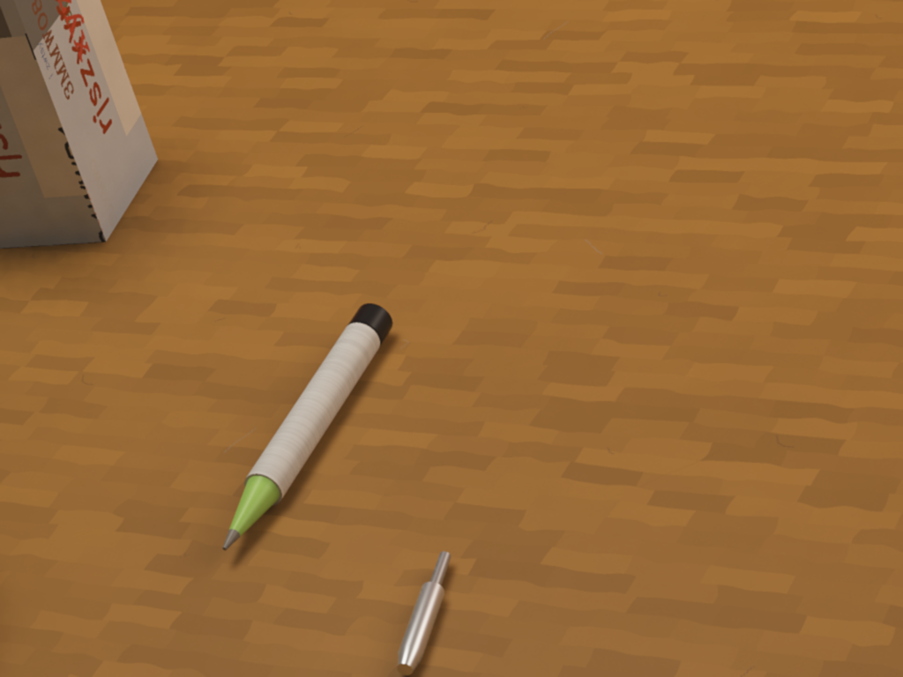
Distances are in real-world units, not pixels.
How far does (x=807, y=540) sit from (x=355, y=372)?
0.670 ft

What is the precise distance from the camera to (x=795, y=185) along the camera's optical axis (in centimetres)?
104.8

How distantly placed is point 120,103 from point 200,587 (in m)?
0.298

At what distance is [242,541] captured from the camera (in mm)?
949

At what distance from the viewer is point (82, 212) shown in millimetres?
1138

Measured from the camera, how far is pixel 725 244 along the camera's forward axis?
1.026m

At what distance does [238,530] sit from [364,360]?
9.9 cm

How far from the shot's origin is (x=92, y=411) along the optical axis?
1.041 m

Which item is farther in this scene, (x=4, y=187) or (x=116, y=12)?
(x=116, y=12)

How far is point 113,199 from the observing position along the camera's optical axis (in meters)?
1.152

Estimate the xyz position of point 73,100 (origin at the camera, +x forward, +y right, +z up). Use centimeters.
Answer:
(112.3, -15.6, 9.8)

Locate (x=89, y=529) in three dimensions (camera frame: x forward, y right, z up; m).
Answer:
(0.978, -0.130, -0.068)

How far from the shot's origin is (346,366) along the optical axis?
1.000 meters

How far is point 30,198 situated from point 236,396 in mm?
170

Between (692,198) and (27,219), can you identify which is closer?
(692,198)

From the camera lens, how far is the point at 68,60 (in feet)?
3.675

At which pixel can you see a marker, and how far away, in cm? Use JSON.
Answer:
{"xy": [310, 417], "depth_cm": 97.8}

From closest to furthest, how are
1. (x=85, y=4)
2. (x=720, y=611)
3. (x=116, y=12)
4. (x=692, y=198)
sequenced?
1. (x=720, y=611)
2. (x=692, y=198)
3. (x=85, y=4)
4. (x=116, y=12)
